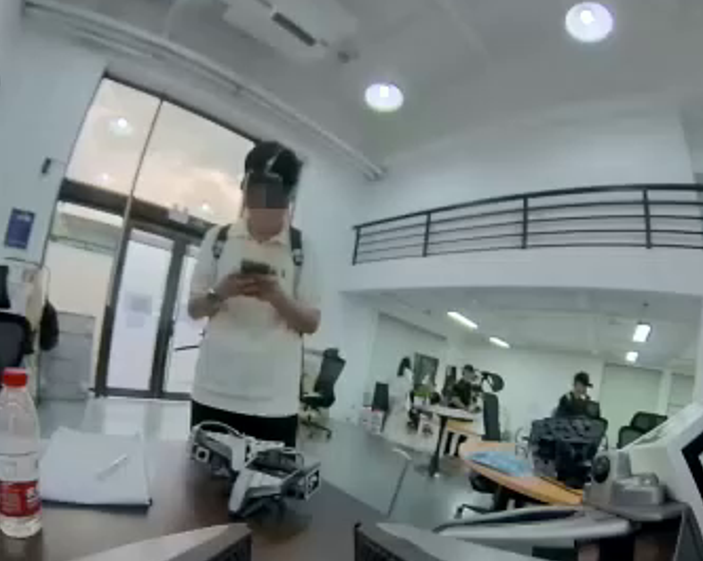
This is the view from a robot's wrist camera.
Question: Give the depth of the spot at (x=290, y=475) relative to the camera. Give it in feet. Just the number.
Answer: 1.5

Question: farther from camera: the spot at (x=387, y=389) or the spot at (x=153, y=262)?
Answer: spot at (x=387, y=389)

Question: Taking 9.1 ft as the threshold, is the spot at (x=357, y=155) beyond it from the camera? (yes/no)
Answer: yes

Question: I'd like to know which is nearer the camera: the spot at (x=349, y=201) or the spot at (x=476, y=538).
Answer: spot at (x=476, y=538)

Question: Let me know the depth of the spot at (x=349, y=157). Give it in feet. Just the number.
Answer: 19.1

Question: Using depth, how far is the spot at (x=349, y=157) from the spot at (x=349, y=201) (feet)? Just the number.
Answer: 2.6

Question: How far apart, point to point, are the spot at (x=153, y=262) and the spot at (x=387, y=389) (feet)? Just the number.
Answer: 14.4

